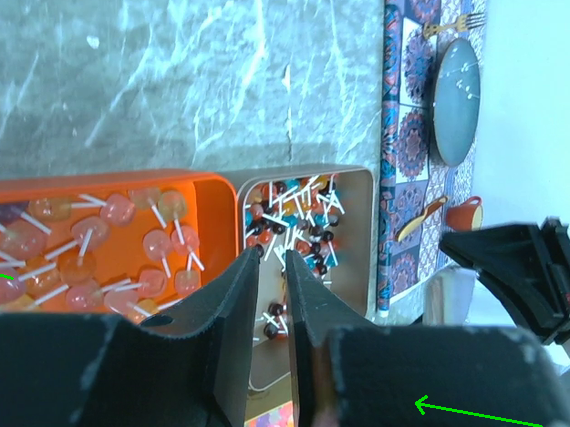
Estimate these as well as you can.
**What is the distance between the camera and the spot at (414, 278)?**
The z-distance from the camera to the spot at (414, 278) is 64 cm.

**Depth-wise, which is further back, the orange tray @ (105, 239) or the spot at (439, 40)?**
Of the orange tray @ (105, 239) and the spot at (439, 40), the one with the larger depth is the spot at (439, 40).

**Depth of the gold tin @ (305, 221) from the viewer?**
Along the camera's viewing axis, the gold tin @ (305, 221) is 38 cm out.

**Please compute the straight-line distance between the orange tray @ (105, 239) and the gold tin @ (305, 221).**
The distance of the orange tray @ (105, 239) from the gold tin @ (305, 221) is about 20 cm.

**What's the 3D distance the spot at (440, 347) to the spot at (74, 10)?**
The distance separating the spot at (440, 347) and the spot at (74, 10) is roughly 27 cm.

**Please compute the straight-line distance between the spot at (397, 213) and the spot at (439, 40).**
The spot at (397, 213) and the spot at (439, 40) sit about 29 cm from each other.

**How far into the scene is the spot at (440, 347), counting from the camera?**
In this image, the depth of the spot at (440, 347) is roughly 3 cm.

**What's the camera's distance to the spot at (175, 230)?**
The z-distance from the camera to the spot at (175, 230) is 28 cm.

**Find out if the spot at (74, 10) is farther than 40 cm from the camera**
no

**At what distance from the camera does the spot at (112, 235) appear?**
As far as I can tell, the spot at (112, 235) is 25 cm from the camera.

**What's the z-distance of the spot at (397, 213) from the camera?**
Measured from the camera, the spot at (397, 213) is 56 cm away.

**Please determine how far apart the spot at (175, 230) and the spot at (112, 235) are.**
The distance of the spot at (175, 230) from the spot at (112, 235) is about 5 cm.

